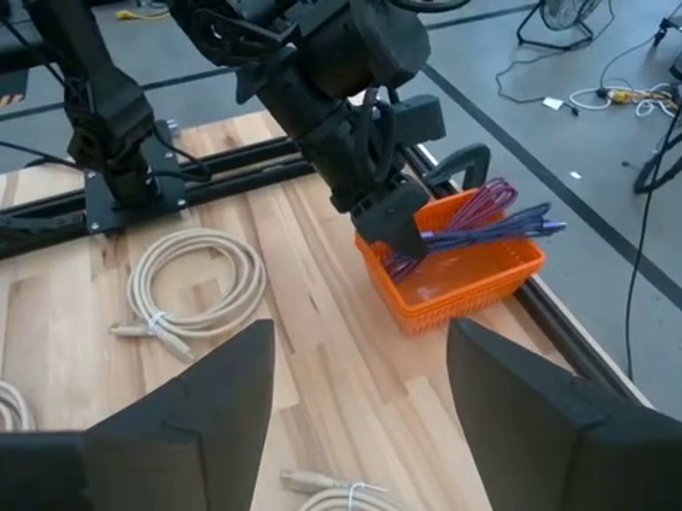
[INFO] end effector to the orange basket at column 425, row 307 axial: 27.2 centimeters
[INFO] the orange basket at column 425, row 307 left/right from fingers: Right by 8.1 centimeters
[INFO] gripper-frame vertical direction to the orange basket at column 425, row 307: Down
